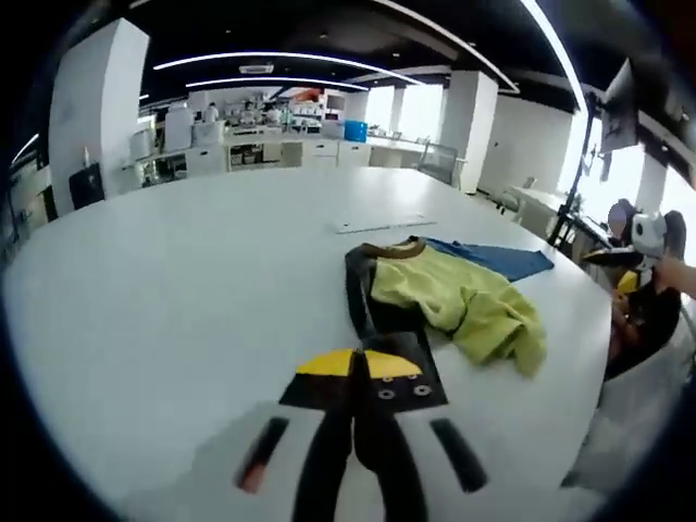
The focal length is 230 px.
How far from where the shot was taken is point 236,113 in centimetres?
474.2

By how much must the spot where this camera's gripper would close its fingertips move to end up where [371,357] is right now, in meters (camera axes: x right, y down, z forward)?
(0.010, 0.001, -0.017)

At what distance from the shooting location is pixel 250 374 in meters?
0.204

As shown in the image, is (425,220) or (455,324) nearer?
(455,324)

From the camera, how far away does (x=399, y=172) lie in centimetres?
108.2

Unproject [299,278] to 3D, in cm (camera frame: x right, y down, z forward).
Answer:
(-8.6, 3.4, 33.8)

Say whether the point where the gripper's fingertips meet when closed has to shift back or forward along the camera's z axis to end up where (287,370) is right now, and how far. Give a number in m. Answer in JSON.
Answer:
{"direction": "forward", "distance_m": 0.088}

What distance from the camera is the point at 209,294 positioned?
0.279m

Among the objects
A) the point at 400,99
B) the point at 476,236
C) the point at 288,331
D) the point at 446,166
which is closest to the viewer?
the point at 288,331

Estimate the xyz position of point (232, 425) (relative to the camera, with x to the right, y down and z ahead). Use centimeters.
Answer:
(-11.9, 16.2, 14.9)

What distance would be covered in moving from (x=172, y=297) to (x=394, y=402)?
347mm

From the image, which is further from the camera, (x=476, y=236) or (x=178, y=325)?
(x=476, y=236)

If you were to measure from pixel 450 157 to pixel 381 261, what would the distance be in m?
2.836

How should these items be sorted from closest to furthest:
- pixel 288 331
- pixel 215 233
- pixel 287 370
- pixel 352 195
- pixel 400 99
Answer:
pixel 287 370 → pixel 288 331 → pixel 215 233 → pixel 352 195 → pixel 400 99

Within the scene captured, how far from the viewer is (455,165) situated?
260.5 centimetres

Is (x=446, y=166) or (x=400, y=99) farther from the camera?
(x=400, y=99)

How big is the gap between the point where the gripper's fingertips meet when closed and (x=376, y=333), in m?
0.144

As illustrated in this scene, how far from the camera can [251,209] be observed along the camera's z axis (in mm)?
522

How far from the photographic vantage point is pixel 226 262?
0.342 m

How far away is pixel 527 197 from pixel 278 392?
8.576 feet

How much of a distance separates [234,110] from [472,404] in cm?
703.4

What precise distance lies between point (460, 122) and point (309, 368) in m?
4.648

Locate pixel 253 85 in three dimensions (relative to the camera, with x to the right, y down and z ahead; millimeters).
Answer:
(-2842, -4722, 4532)

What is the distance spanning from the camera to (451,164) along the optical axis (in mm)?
2615

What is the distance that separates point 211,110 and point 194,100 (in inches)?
32.78

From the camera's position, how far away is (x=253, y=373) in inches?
8.06

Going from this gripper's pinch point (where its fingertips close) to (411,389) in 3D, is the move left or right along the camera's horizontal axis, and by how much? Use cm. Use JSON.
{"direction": "right", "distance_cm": 2.4}
